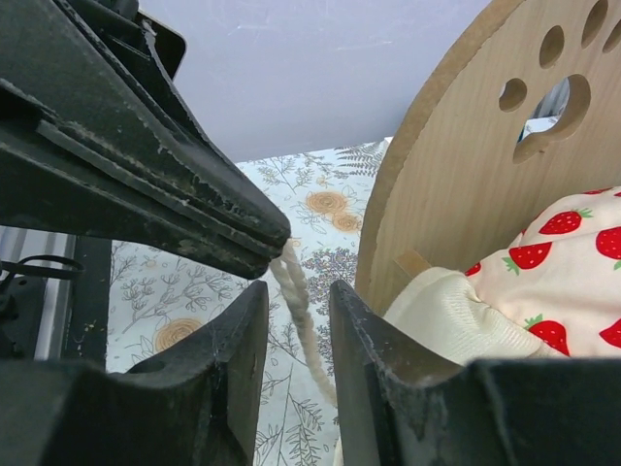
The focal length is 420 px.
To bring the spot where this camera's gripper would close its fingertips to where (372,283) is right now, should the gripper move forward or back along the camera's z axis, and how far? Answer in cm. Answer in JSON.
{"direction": "forward", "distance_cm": 6.8}

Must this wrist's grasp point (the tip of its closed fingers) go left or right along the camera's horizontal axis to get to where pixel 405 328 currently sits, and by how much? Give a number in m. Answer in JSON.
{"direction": "right", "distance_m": 0.046}

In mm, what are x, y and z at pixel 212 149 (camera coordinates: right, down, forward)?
(-27, -23, 117)

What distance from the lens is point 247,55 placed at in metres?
0.499

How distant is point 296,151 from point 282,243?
514 millimetres

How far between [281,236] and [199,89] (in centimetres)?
46.1

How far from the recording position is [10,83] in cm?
7.9

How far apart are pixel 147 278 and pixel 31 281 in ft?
0.316

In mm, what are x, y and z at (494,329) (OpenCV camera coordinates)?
(70, 37, 161)

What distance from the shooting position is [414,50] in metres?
0.568

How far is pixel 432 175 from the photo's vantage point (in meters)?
0.191

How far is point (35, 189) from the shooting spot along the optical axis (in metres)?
0.085

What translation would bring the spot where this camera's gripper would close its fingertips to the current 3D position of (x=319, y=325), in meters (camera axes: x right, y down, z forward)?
(0.012, 0.053, 0.183)

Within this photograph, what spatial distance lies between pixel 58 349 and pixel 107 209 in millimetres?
297

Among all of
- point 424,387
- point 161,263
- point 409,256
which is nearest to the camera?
point 424,387

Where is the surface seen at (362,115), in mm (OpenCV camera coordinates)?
(73, -167, 598)

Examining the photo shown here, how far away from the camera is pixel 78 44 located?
0.078 metres

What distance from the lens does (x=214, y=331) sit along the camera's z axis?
0.311 ft

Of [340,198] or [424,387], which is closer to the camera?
[424,387]

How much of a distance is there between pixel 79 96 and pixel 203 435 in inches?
2.65

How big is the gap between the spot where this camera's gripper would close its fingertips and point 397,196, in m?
0.068

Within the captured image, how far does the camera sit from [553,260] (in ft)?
0.554

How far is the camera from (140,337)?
320 mm

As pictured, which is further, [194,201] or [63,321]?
[63,321]

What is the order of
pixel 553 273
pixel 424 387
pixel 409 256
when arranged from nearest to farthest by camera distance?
pixel 424 387
pixel 553 273
pixel 409 256

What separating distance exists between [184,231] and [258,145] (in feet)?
1.631

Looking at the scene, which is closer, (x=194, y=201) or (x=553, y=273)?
(x=194, y=201)
